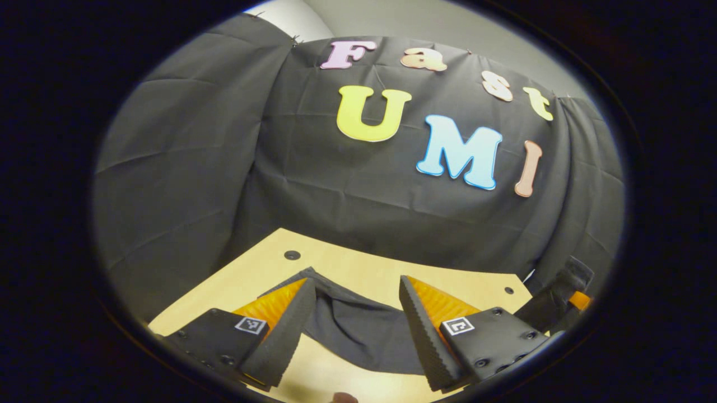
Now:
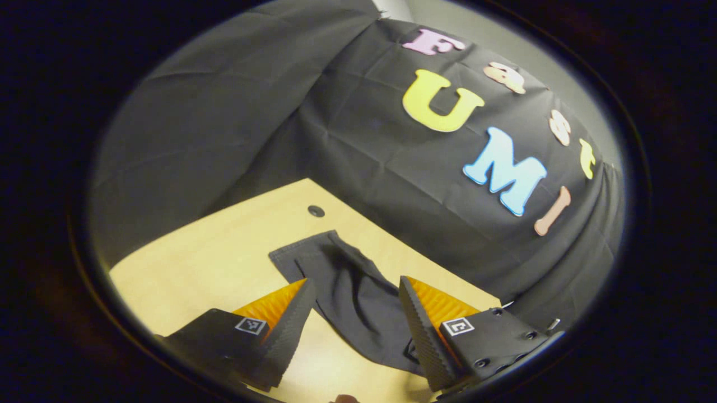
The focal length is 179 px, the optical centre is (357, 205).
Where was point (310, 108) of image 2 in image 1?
[263, 160]
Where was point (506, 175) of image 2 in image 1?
[461, 156]
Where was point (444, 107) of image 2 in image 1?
[376, 116]
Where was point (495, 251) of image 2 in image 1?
[486, 233]
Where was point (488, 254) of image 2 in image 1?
[481, 239]
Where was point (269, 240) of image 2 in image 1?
[255, 289]
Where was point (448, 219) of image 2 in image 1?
[423, 221]
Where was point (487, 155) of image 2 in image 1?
[434, 145]
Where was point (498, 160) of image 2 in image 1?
[447, 145]
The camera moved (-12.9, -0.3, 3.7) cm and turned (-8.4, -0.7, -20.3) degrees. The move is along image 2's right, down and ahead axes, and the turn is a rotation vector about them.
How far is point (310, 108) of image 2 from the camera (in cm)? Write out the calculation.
Same point in image 1: (263, 160)
Lens distortion: too large to triangulate
Estimated depth ≈ 89.7 cm
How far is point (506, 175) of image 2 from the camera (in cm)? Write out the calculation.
Same point in image 1: (461, 156)
Lens distortion: too large to triangulate
Estimated depth ≈ 57.1 cm
